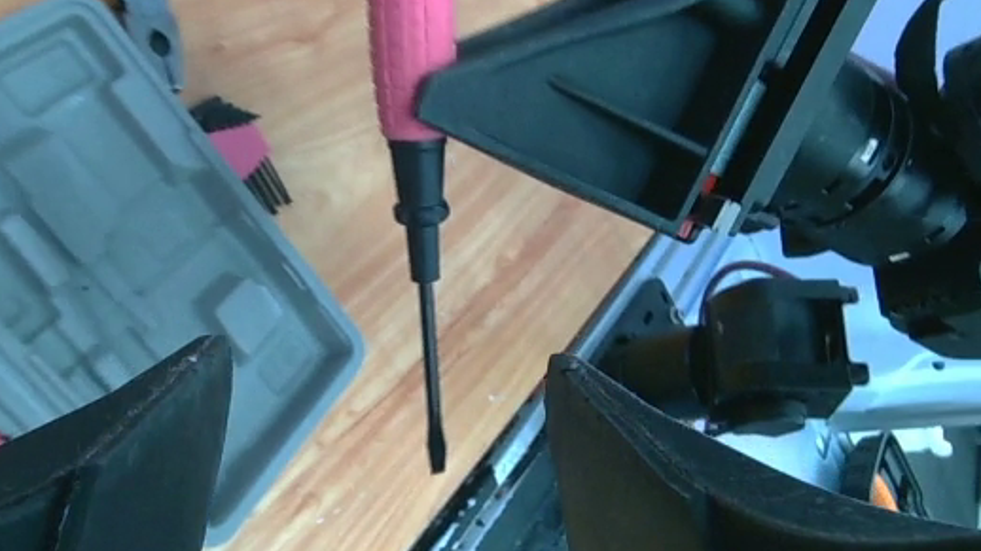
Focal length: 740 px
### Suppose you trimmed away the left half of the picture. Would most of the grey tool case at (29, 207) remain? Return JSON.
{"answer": "no"}

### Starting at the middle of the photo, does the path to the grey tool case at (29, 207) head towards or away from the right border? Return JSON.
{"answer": "away from"}

